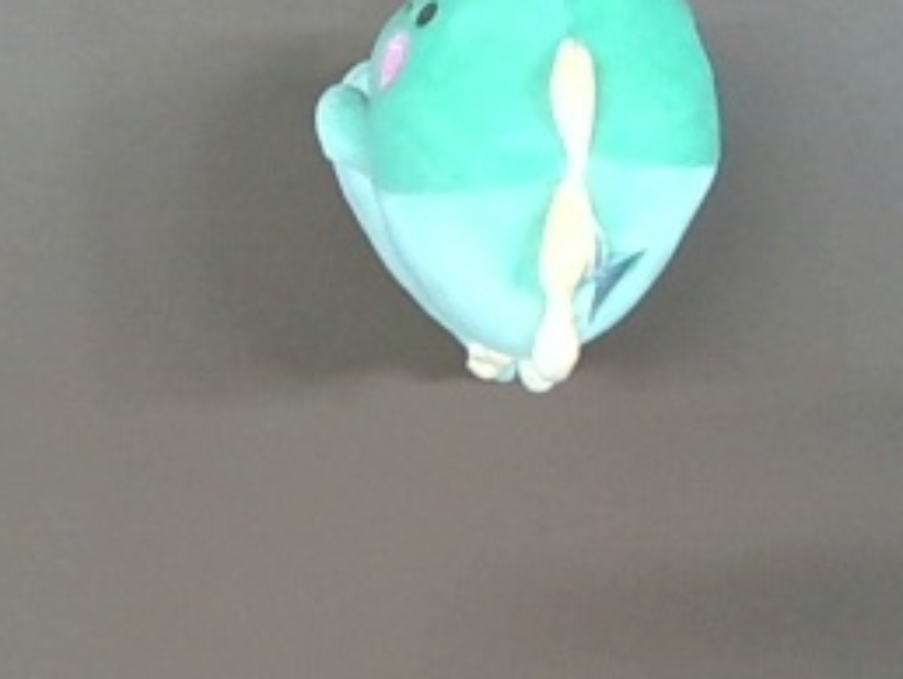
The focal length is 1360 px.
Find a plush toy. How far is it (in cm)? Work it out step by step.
Position in the image: (523, 138)
Edge pixels: (404, 10), (661, 267)
Apparent size = √((661 − 404)² + (267 − 10)²) = 363 px
True size ≈ 10.4 cm
Depth = focal length × true size ÷ apparent size = 1360 × 10.4 ÷ 363 = 39.0 cm
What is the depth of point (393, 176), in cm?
39.4
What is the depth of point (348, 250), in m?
0.551
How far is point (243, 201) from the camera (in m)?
0.545
